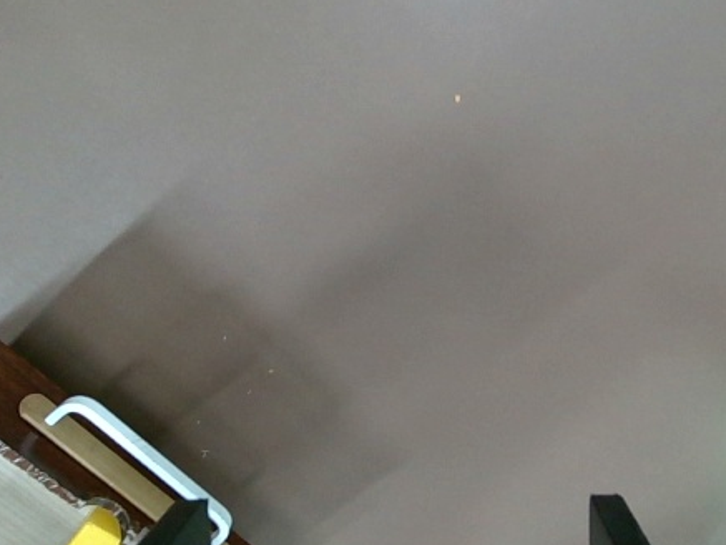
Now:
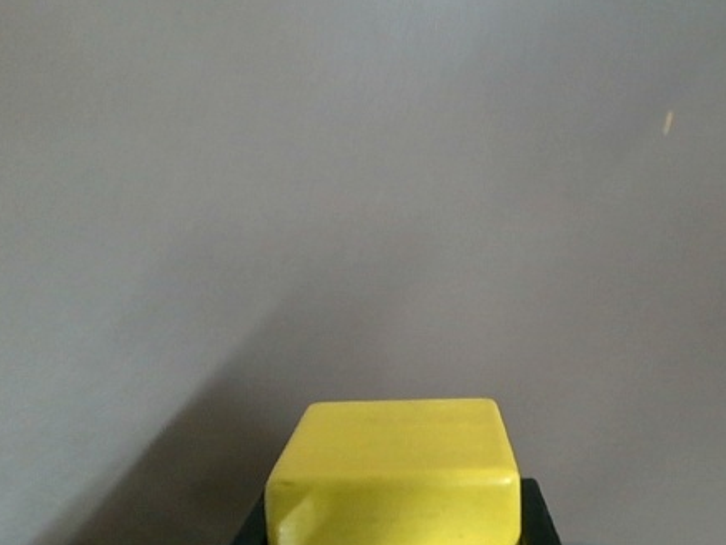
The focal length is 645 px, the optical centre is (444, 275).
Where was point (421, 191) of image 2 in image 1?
[278, 116]
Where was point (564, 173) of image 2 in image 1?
[376, 119]
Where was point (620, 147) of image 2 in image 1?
[417, 106]
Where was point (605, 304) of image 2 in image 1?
[400, 212]
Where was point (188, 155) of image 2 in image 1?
[129, 70]
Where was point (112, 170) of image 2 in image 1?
[82, 73]
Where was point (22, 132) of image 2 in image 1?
[28, 41]
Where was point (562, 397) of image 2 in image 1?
[366, 270]
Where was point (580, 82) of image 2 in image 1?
[392, 58]
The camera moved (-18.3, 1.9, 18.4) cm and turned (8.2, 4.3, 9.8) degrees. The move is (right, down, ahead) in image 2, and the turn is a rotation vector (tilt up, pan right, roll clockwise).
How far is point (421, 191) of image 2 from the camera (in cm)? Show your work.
In image 1: (278, 116)
Lens distortion: small
Corrected for the turn = (278, 116) rotated by (-8.2, -4.3, -9.8) degrees = (213, 243)
Disparity in x = 213 − 421 = -208 px
Pixels from centre = 213 − 444 = -231 px
Depth = (focal length × move right − pixels from centre × move ahead) / disparity = (645 × (-18.3) − (-231) × 18.4) / (-208) = (-11803.5 − (-4250.4)) / (-208) = -7553.1 / (-208) = 36.3 cm
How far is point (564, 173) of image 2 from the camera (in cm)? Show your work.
In image 1: (376, 119)
Lens distortion: small
Corrected for the turn = (376, 119) rotated by (-8.2, -4.3, -9.8) degrees = (311, 230)
Disparity in x = 311 − 564 = -253 px
Pixels from centre = 311 − 444 = -133 px
Depth = (focal length × move right − pixels from centre × move ahead) / disparity = (645 × (-18.3) − (-133) × 18.4) / (-253) = (-11803.5 − (-2447.2)) / (-253) = -9356.3 / (-253) = 37.0 cm
